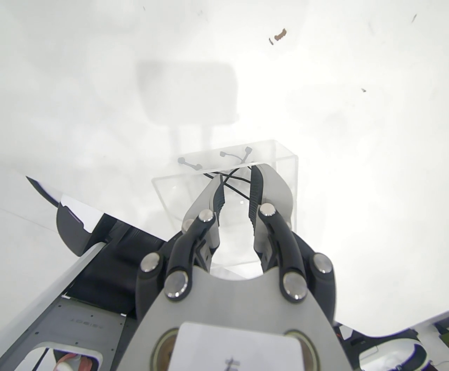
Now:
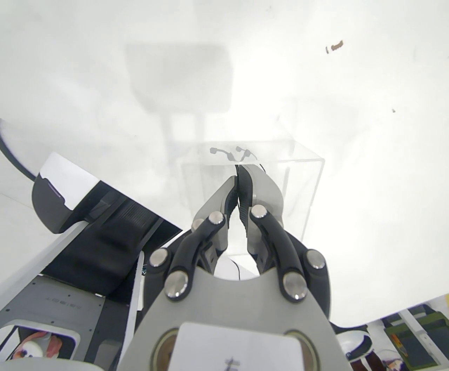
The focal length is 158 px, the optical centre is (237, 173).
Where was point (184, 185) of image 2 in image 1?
[161, 198]
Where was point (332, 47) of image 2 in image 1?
[276, 38]
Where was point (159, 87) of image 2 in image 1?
[115, 107]
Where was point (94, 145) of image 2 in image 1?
[70, 171]
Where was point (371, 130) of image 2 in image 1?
[343, 114]
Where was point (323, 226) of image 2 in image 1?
[318, 225]
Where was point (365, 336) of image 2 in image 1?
[416, 345]
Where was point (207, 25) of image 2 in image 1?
[145, 42]
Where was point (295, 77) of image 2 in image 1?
[245, 74]
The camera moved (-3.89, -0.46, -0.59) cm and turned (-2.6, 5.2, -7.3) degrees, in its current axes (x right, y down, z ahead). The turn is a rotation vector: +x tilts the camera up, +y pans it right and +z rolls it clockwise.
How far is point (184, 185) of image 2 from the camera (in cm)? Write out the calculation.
In image 1: (161, 198)
Lens distortion: small
Corrected for the turn = (161, 198) rotated by (2.6, -5.2, 7.3) degrees = (141, 181)
Shift in x = 141 - 184 = -43 px
Pixels from centre = 141 - 237 = -96 px
Depth = (focal length · move right - pixels from centre · move ahead) / shift = (158 · (-3.89) - (-96) · (-0.59)) / (-43) = (-614.62 - 56.64) / (-43) = -671.26 / (-43) = 15.6 cm
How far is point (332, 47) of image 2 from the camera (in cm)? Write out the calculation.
In image 1: (276, 38)
Lens distortion: small
Corrected for the turn = (276, 38) rotated by (2.6, -5.2, 7.3) degrees = (280, 34)
Shift in x = 280 - 332 = -52 px
Pixels from centre = 280 - 237 = 43 px
Depth = (focal length · move right - pixels from centre · move ahead) / shift = (158 · (-3.89) - 43 · (-0.59)) / (-52) = (-614.62 - (-25.37)) / (-52) = -589.25 / (-52) = 11.3 cm
